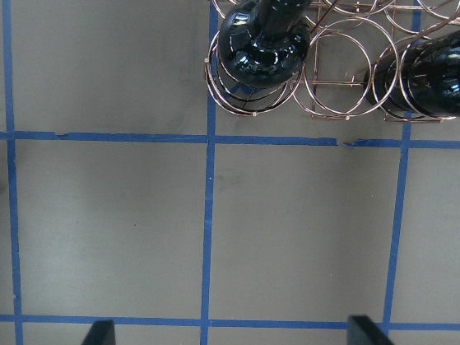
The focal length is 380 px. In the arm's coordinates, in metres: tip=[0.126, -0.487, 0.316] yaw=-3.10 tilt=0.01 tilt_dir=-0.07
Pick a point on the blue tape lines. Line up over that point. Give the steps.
Blue tape lines: at (206, 235)
Where the gripper would land: (213, 209)
Gap right in the image ≈ -0.008 m
Gap up in the image ≈ -0.034 m
Image right, in the arm's axes = (cos(yaw), sin(yaw)) = (cos(-3.10), sin(-3.10)) = (-0.999, -0.042)
Image up, in the arm's axes = (-sin(yaw), cos(yaw)) = (0.042, -0.999)
Move = gap right × image right + gap up × image up = -0.008 × (-0.999, -0.042) + (-0.034) × (0.042, -0.999) = (0.007, 0.034) m
Goal = tip + move = (0.126, -0.487) + (0.007, 0.034) = (0.133, -0.453) m
Distance to move = √(0.007² + 0.034²) = 0.035 m
Lined up already (within 0.02 m)? 0.035 ≥ 0.02, so no
